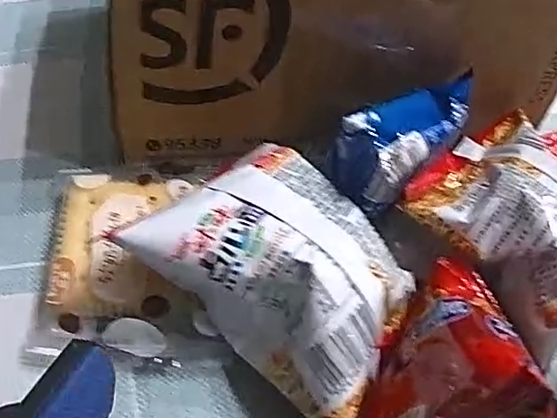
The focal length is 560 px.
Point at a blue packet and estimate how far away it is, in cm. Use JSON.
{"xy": [400, 147], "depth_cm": 23.8}
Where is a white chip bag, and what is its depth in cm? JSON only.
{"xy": [271, 287], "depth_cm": 19.4}
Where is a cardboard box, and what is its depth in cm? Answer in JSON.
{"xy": [326, 50], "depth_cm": 24.8}
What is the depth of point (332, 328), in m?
0.191
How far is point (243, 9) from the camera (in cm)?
22.2
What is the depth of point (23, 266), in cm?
23.7
